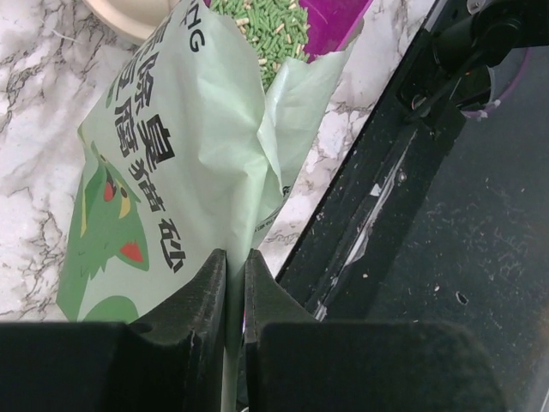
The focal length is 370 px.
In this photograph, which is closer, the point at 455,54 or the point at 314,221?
the point at 314,221

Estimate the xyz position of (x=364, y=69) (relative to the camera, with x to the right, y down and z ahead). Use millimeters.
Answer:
(109, -168, 465)

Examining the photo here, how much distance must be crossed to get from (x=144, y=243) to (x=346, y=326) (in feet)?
0.564

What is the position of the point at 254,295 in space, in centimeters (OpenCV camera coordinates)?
(-0.5, 2.3, 9.4)

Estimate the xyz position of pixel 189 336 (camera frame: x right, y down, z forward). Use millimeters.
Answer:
(-15, 22, 63)

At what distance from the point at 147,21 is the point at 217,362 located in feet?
0.875

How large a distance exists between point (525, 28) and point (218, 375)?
46.3cm

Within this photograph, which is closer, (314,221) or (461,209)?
(314,221)

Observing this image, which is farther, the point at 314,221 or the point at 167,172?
the point at 314,221

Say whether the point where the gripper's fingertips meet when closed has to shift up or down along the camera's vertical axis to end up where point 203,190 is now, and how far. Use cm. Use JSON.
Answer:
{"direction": "up", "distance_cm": 2.6}

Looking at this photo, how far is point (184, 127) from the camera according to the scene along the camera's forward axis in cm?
15.0

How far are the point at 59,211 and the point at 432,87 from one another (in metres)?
0.468

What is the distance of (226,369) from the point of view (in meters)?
0.117

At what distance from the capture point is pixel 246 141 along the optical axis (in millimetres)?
134

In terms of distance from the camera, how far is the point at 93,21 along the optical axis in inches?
13.20

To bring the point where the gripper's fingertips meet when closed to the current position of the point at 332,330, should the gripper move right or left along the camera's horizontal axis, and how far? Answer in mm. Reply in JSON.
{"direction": "right", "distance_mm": 20}

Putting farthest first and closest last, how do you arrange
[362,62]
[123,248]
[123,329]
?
1. [362,62]
2. [123,248]
3. [123,329]

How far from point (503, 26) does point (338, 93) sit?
17.6cm

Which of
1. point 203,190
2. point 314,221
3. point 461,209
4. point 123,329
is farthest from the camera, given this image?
point 461,209

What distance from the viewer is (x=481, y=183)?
1.791 ft

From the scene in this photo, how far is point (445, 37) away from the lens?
1.584 feet

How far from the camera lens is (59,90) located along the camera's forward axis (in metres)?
0.323

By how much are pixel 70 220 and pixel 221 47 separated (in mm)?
260

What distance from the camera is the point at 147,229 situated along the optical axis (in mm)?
187

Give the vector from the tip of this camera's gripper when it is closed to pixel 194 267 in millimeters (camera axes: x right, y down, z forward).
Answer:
(-20, 6, 10)

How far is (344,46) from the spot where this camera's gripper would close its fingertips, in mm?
108

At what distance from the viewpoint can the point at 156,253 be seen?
0.181 metres
